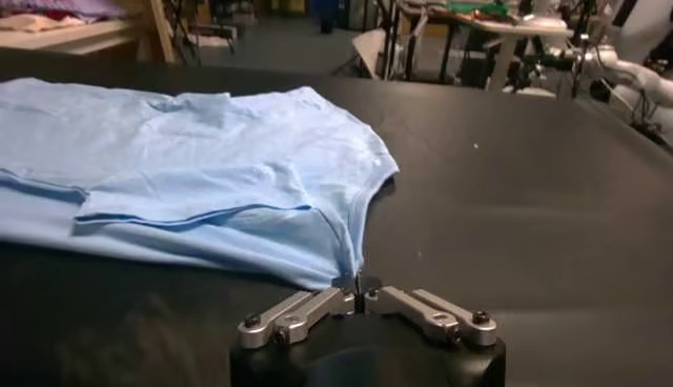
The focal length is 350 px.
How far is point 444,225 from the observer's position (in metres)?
0.290

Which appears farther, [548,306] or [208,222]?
[208,222]

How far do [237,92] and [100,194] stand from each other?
312 mm

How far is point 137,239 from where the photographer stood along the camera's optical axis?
0.246m

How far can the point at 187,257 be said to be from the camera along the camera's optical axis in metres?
0.241

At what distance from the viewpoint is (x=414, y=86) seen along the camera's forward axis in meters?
0.616

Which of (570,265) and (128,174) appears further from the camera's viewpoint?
(128,174)

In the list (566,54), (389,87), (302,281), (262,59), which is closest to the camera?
(302,281)

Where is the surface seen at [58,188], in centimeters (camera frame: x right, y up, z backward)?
(-23.5, 0.7, -28.8)

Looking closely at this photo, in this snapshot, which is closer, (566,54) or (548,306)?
(548,306)

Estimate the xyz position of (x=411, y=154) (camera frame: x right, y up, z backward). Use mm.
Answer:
(82, 49, -397)

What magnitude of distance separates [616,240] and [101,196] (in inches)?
16.60

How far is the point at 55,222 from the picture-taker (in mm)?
261

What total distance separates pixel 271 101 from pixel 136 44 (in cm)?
97.6

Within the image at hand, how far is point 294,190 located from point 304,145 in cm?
10.0

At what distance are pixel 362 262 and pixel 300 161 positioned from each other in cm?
13.2

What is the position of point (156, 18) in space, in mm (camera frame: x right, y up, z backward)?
(-550, 535, -1034)

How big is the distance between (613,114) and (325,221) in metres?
0.554

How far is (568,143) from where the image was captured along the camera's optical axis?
0.446 meters

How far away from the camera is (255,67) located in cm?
355.8

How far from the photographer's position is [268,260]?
0.820ft

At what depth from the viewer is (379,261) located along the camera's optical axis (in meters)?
0.250

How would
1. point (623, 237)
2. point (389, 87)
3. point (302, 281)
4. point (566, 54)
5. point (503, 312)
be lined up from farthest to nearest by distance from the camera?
point (566, 54)
point (389, 87)
point (623, 237)
point (302, 281)
point (503, 312)
